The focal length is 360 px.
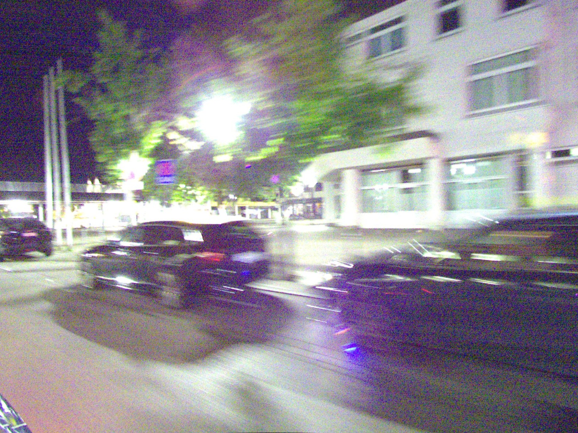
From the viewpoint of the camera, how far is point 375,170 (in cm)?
2069

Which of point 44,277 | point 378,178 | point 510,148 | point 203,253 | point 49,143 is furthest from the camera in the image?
point 378,178

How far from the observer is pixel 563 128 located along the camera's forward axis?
49.5 feet

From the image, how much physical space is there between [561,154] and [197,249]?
20463mm

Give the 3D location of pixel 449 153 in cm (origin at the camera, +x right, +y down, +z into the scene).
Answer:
(755, -287, 1721)

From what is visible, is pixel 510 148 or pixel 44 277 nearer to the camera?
pixel 44 277

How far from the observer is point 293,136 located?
6.91 metres

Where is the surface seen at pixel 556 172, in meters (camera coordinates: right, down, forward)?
(11.02, -1.75, 15.28)

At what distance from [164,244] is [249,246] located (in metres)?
1.44

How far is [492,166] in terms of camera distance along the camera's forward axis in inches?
683

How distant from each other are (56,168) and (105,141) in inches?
265

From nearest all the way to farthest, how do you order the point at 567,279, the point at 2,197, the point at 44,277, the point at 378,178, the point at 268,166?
the point at 567,279 < the point at 44,277 < the point at 378,178 < the point at 268,166 < the point at 2,197

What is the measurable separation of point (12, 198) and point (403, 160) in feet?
122

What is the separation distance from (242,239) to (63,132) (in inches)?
529

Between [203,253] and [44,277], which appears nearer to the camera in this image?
[203,253]

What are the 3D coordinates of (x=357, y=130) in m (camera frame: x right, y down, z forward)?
(1.26, -1.53, 6.67)

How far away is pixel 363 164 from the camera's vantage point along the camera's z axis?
63.2ft

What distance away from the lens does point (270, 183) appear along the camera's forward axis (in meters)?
31.2

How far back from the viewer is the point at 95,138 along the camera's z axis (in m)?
10.9

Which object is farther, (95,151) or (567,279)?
(95,151)

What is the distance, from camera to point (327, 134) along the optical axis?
744 cm

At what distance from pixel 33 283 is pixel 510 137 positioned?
1753cm

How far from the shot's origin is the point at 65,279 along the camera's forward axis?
8.75m
